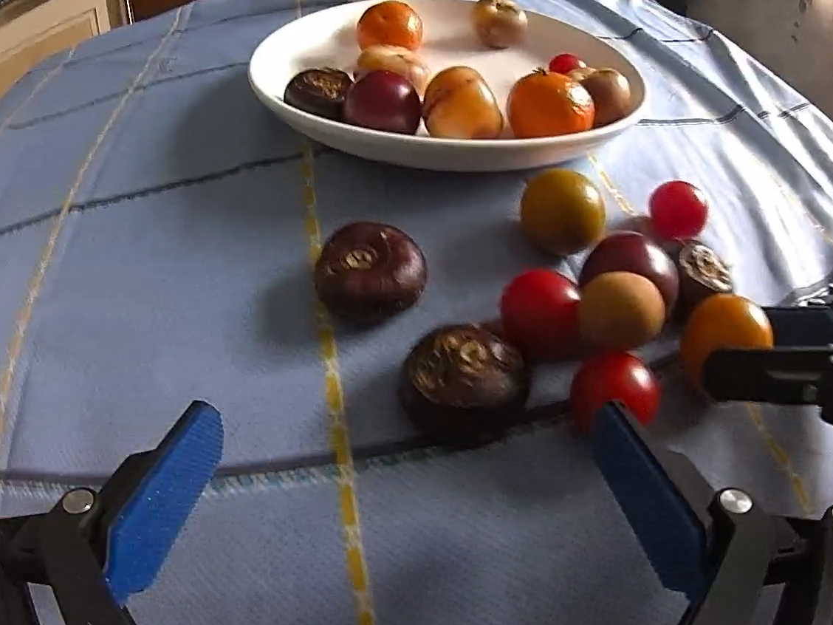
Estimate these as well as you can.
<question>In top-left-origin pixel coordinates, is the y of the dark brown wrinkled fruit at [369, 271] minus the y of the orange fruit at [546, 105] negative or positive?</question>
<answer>Positive.</answer>
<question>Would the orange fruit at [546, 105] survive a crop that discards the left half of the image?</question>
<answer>Yes.</answer>
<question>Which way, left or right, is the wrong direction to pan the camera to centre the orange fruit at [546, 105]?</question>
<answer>Left.</answer>
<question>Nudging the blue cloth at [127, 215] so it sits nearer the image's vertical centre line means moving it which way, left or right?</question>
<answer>Right.</answer>
